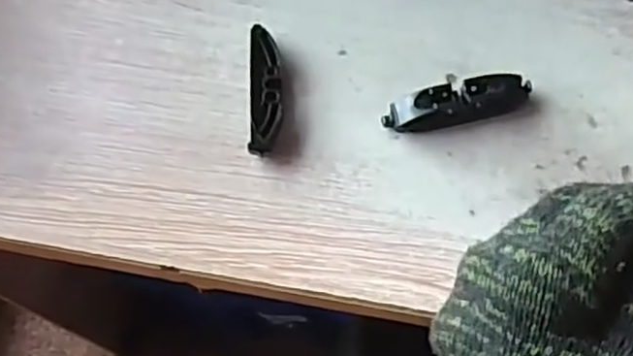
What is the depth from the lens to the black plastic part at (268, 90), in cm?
39.7
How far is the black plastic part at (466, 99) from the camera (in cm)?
39.1
